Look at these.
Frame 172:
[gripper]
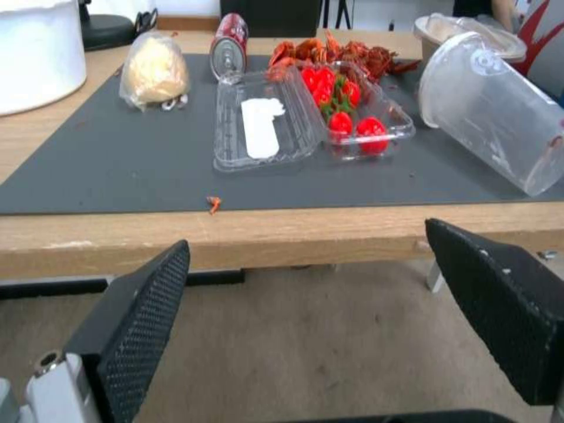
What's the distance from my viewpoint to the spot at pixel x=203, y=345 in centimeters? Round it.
99
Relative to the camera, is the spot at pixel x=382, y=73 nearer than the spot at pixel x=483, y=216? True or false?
false
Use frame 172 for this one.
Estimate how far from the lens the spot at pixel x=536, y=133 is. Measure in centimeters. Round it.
25
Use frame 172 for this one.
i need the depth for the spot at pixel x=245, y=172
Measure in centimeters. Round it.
28
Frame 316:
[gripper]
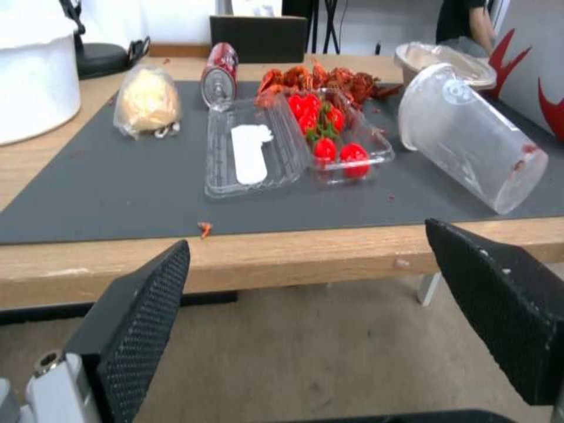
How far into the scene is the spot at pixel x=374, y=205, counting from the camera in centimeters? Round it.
30
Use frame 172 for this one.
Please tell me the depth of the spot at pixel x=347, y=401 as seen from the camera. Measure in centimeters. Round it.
89
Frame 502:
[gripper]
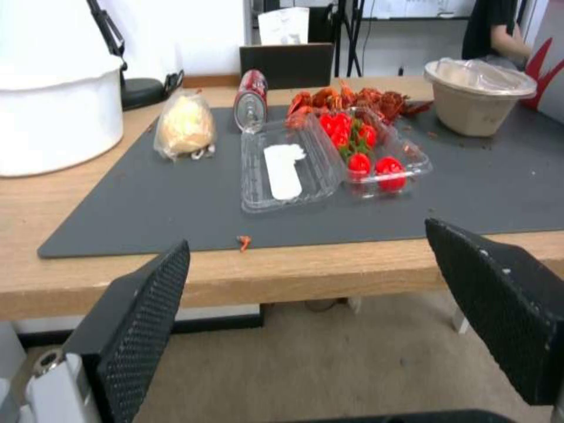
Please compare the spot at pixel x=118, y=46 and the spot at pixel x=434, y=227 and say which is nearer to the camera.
spot at pixel x=434, y=227
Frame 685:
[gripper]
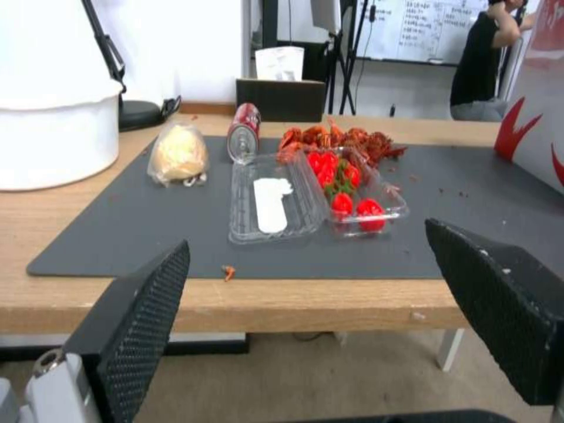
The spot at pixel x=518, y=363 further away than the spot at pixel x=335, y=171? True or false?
false
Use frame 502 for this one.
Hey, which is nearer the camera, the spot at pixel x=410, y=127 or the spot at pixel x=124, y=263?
spot at pixel x=124, y=263
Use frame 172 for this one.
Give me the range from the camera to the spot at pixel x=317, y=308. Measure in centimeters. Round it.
112
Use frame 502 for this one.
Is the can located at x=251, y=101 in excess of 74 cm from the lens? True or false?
false
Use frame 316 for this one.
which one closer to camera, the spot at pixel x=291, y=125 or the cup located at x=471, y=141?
cup located at x=471, y=141
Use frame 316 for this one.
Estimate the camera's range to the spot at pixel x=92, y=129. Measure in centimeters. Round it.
39
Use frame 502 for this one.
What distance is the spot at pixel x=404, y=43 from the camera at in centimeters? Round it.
273
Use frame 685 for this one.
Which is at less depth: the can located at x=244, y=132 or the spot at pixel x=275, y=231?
spot at pixel x=275, y=231
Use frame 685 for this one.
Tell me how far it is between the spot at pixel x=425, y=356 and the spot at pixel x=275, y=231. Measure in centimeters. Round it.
116
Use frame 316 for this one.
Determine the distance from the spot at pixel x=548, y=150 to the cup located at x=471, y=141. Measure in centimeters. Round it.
22
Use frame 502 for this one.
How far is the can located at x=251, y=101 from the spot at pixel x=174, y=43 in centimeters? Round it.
43
